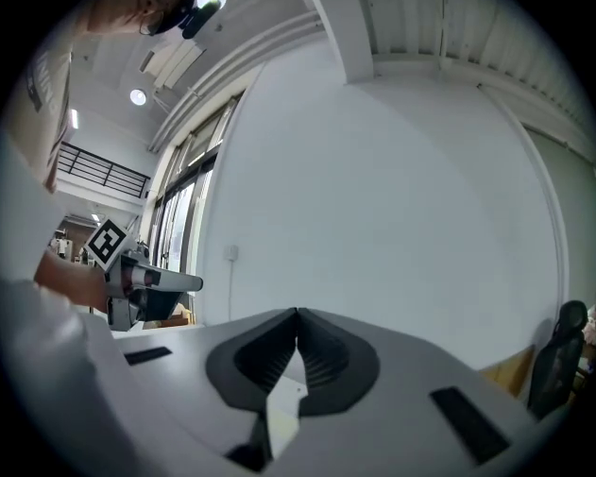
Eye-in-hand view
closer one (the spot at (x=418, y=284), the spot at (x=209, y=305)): the spot at (x=418, y=284)
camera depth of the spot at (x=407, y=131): 486mm
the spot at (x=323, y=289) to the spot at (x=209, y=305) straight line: 772mm
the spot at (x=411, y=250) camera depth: 421mm
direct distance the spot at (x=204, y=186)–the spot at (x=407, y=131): 2244mm
